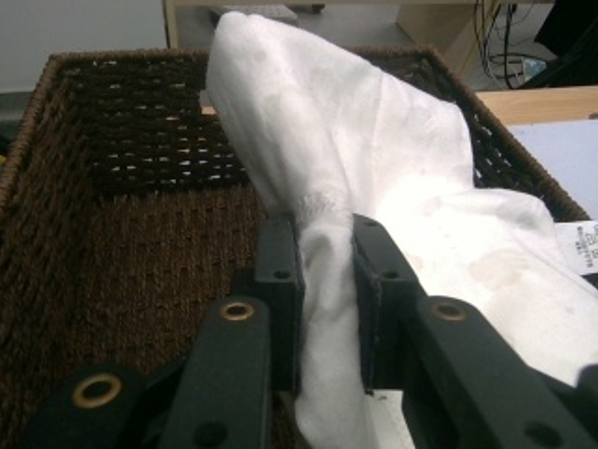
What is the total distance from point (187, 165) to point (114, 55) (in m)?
0.098

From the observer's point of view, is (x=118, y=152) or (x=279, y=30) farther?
(x=118, y=152)

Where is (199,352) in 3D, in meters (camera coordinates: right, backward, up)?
(-0.015, -0.060, -0.019)

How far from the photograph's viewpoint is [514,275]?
131 mm

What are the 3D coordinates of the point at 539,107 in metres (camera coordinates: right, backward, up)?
(0.312, -0.545, 0.152)

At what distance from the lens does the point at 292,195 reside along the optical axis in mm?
104

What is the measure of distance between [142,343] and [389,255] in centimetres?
20.5

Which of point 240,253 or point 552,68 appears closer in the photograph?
point 240,253

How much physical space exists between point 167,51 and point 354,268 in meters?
0.225

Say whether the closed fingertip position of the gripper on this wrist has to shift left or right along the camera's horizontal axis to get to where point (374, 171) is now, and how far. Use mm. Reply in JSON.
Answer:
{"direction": "right", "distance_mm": 27}

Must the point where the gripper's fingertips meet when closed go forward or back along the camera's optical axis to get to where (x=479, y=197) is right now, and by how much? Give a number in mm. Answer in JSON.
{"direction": "forward", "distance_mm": 56}

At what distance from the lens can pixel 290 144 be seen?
99 mm

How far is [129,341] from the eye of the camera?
0.790 ft

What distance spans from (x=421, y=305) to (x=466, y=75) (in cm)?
194.3

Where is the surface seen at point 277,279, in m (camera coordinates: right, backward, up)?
(-0.004, -0.077, -0.011)

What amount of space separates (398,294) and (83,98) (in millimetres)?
256

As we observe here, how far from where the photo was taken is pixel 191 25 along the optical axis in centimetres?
175.5

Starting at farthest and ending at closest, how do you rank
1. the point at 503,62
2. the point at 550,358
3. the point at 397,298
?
the point at 503,62
the point at 550,358
the point at 397,298

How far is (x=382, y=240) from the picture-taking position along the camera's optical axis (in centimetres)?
9.2

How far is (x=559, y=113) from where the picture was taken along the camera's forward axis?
1.776 ft

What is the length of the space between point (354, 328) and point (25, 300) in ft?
0.514

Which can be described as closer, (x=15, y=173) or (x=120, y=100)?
(x=15, y=173)

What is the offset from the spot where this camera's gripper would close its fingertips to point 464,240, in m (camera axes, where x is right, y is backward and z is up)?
(0.057, -0.036, 0.002)

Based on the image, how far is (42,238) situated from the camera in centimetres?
19.5

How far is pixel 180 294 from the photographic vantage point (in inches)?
10.52

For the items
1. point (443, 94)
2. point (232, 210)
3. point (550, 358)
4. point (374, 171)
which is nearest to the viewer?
point (550, 358)

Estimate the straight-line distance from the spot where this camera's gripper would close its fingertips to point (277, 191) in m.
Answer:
0.019
